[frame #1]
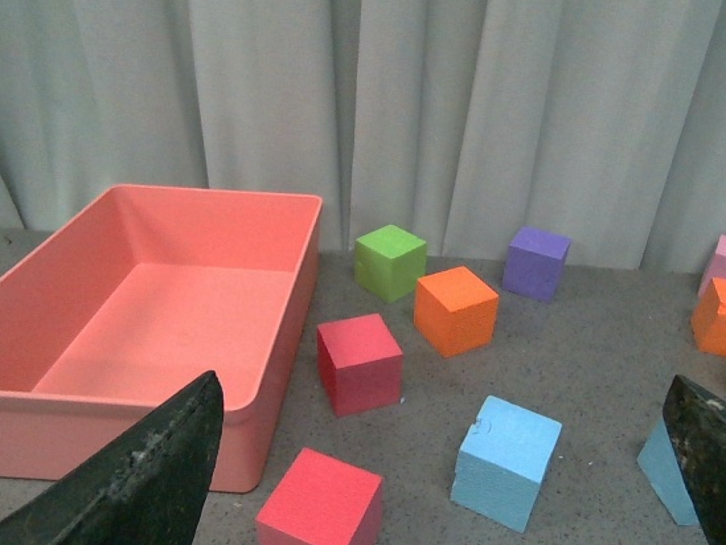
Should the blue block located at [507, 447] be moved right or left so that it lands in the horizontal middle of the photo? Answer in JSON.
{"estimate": "left"}
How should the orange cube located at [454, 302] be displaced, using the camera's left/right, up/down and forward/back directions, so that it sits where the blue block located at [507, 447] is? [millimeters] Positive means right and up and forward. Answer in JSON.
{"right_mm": 19, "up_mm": -100, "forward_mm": -148}
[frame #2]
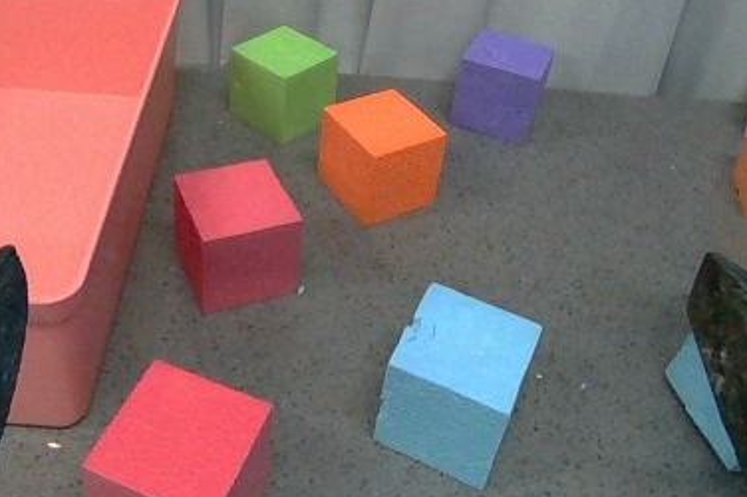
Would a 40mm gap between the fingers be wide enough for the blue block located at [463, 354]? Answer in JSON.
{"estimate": false}
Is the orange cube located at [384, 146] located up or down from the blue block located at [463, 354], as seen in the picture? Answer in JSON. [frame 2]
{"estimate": "up"}
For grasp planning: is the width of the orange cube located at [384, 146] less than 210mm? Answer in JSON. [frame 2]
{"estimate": true}
